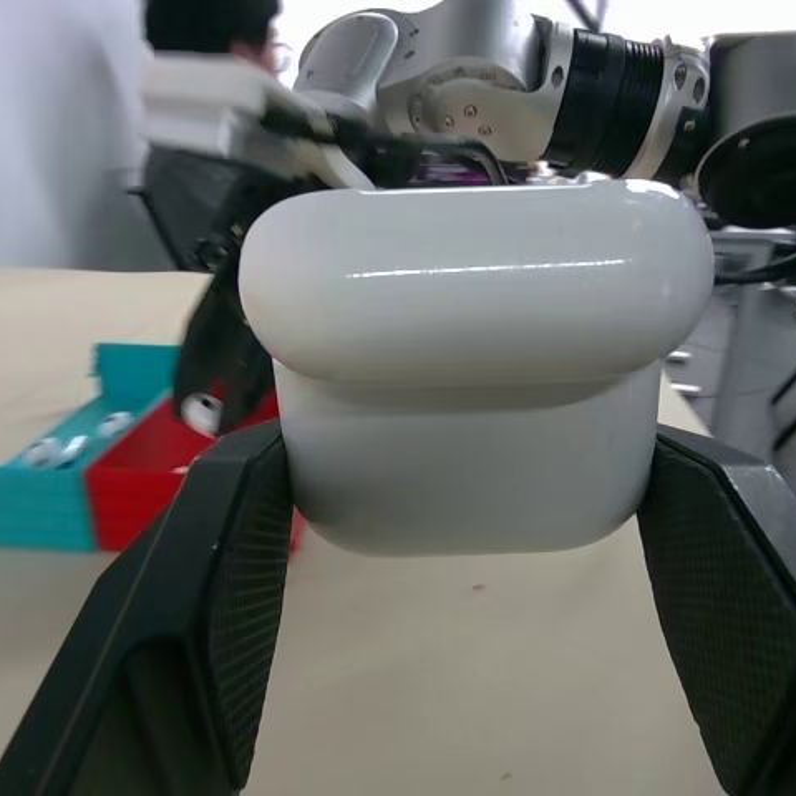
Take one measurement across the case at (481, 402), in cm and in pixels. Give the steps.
Physical span ≈ 4.8 cm
Edge pixels: (473, 187), (488, 552)
Span in pixels = √((488 - 473)² + (552 - 187)²) = 365 px
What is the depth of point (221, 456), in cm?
8.3
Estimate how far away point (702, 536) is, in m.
0.075
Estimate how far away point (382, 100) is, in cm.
29.1
